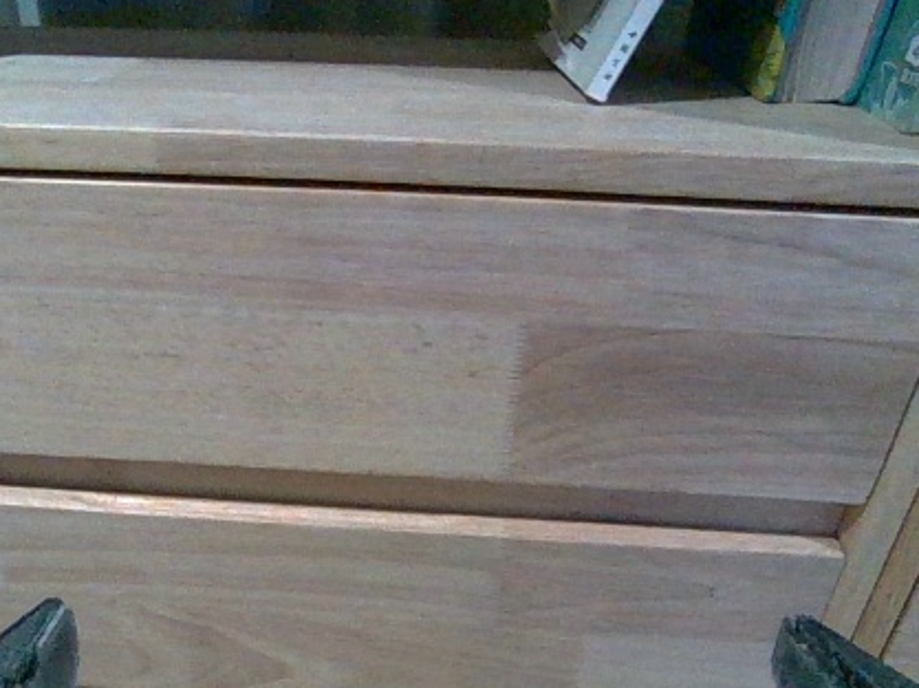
1. tell me up or down in the wrist image to point at the paperback
Needs to go up.
2. How far should I advance the hand so its fingertips are level with the teal-covered book, in millimetres?
About 353 mm, forward only.
3. Does the paperback appear on the left or right relative to the tool tip?
Right, as far as I can tell.
